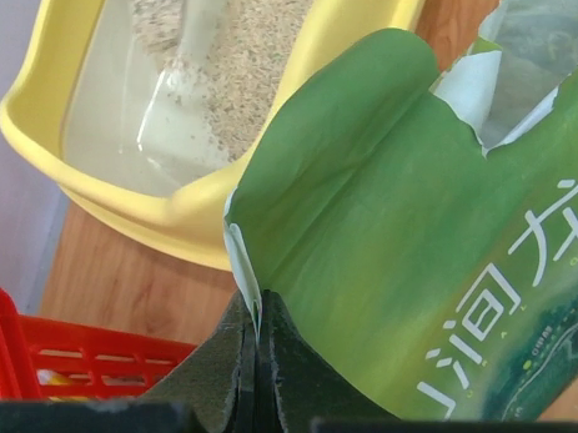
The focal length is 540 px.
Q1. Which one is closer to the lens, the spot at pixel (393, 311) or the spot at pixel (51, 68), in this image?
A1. the spot at pixel (393, 311)

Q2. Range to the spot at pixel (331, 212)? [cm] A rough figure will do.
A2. 15 centimeters

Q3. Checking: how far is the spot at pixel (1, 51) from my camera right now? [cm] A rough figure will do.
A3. 51 centimeters

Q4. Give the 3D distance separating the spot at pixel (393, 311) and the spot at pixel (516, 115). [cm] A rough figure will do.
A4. 8 centimeters

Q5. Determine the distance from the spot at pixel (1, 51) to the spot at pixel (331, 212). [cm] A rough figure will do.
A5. 48 centimeters

